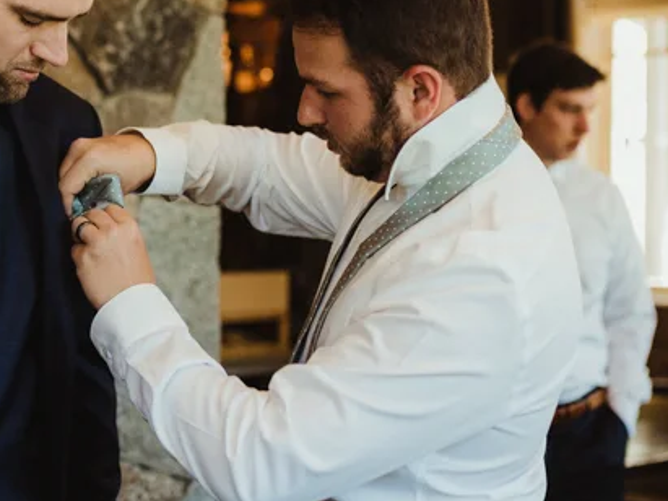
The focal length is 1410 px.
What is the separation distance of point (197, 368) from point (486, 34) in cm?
51

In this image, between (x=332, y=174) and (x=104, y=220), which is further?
(x=332, y=174)

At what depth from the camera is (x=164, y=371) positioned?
1.49 meters

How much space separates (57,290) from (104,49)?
3.55ft

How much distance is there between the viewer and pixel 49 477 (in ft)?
5.39

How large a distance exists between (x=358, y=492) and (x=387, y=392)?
0.55 feet

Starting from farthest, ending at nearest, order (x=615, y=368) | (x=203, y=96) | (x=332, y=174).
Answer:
(x=615, y=368)
(x=203, y=96)
(x=332, y=174)

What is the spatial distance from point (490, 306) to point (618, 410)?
6.62ft

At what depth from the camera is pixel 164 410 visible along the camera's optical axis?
4.85 ft

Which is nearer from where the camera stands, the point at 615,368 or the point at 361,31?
the point at 361,31

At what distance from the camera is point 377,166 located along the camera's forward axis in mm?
1643

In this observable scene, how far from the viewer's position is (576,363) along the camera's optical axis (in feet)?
10.6

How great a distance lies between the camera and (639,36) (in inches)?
241

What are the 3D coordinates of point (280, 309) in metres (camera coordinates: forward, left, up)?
(6.09, 0.23, -0.26)

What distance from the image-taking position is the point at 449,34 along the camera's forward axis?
5.19 ft

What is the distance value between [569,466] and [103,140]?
1.75m

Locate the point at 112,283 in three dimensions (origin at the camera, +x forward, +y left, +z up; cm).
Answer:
(154, 24, -4)

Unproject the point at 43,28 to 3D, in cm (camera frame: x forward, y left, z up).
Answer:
(157, 33, 25)

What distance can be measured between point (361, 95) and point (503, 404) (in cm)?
38

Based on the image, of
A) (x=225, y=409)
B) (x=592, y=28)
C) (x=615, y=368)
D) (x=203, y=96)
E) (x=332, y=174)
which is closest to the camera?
(x=225, y=409)

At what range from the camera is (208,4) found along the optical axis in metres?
2.85

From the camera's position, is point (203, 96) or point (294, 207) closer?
point (294, 207)

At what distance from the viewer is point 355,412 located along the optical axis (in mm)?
1433
